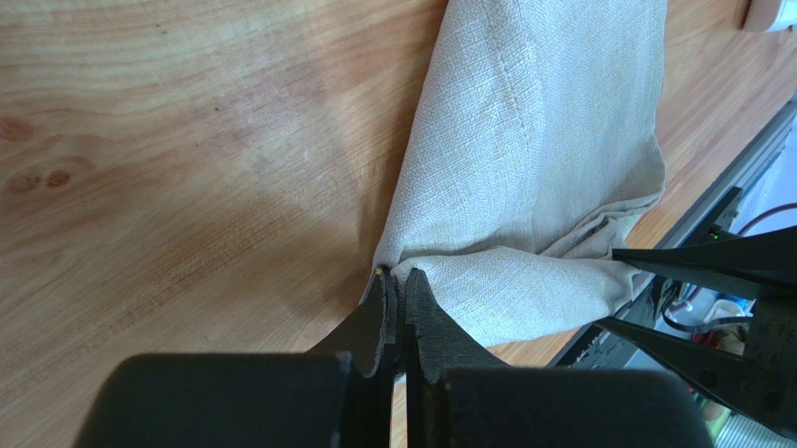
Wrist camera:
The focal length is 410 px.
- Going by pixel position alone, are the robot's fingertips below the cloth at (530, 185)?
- Yes.
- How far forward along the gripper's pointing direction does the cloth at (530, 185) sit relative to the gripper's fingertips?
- 2.2 inches.
